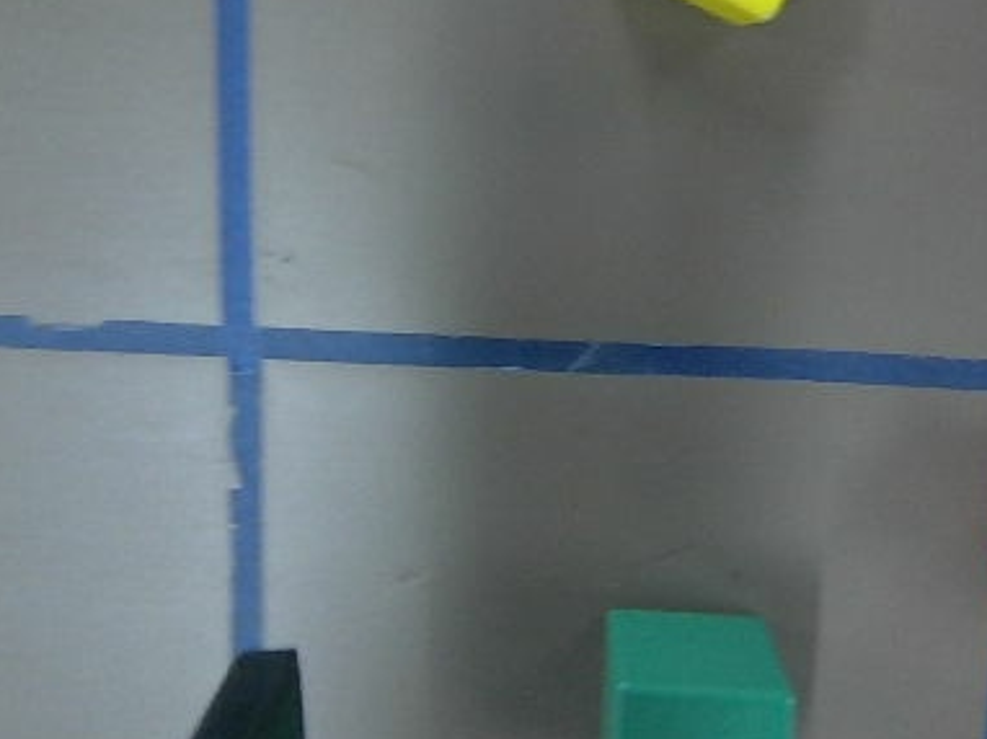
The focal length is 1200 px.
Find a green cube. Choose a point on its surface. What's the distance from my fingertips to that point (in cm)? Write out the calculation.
Where the fingertips would meet: pixel (657, 668), depth ~ 16.0 cm
Green cube: pixel (698, 698), depth ~ 34.4 cm
Forward = object depth - fingertip depth = 34.4 - 16.0 = 18.4 cm
Right of the fingertips ~ 2.5 cm
Down from the fingertips ~ 7.6 cm
Distance = sqrt(forward**2 + right**2 + down**2) = sqrt(18.4**2 + 2.5**2 + 7.6**2) = 20.1 cm
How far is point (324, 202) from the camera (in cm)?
39.6
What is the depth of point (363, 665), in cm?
41.7
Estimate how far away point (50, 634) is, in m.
0.417
